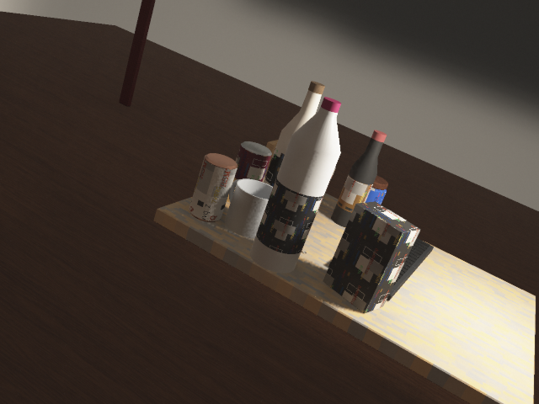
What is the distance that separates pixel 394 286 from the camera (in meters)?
1.025

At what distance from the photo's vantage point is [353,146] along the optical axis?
16.587ft

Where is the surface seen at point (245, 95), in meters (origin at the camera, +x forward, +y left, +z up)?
(5.573, 0.249, 1.103)

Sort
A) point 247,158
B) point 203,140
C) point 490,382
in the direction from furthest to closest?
point 203,140
point 247,158
point 490,382

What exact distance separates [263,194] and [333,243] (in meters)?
0.189

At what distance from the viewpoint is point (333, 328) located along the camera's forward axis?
211.7 centimetres

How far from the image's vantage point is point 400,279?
1064mm

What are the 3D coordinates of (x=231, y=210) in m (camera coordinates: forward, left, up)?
(1.047, 0.075, -0.017)

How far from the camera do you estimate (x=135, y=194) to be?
103.60 inches

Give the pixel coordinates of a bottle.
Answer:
(298, 191)

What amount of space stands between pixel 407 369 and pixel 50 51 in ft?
13.125

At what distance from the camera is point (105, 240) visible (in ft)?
7.091

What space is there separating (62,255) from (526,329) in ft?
5.109

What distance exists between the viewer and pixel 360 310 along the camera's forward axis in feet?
3.042

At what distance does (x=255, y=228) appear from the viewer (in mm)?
1036

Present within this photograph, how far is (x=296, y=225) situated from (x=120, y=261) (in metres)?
1.309

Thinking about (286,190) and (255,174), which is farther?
(255,174)

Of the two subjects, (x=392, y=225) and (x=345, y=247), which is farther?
(x=345, y=247)
